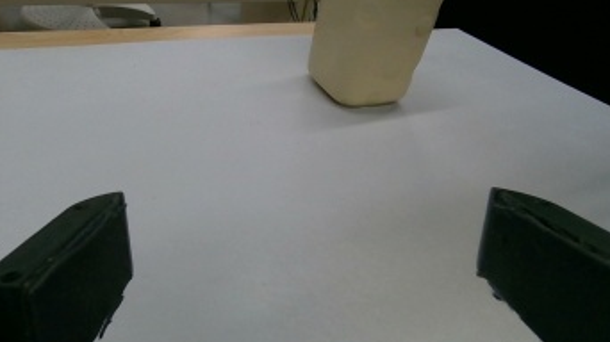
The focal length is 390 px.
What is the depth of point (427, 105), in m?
0.39
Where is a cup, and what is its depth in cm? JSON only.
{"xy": [380, 4], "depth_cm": 29.4}
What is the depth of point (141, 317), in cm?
18.2
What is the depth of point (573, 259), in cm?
6.8
